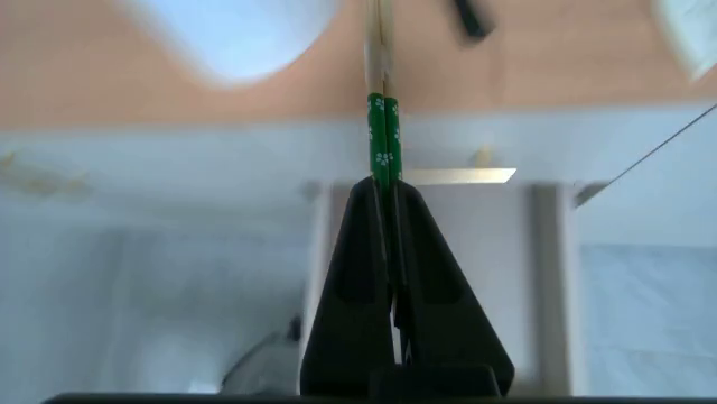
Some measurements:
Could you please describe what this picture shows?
A black gripper holds a pair of thin sticks with green, flower-patterned ends, with a blurry wooden surface, a pale open box-like shape and a grey floor behind them.

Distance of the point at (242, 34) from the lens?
25.4 cm

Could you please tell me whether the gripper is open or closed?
Closed on thin sticks

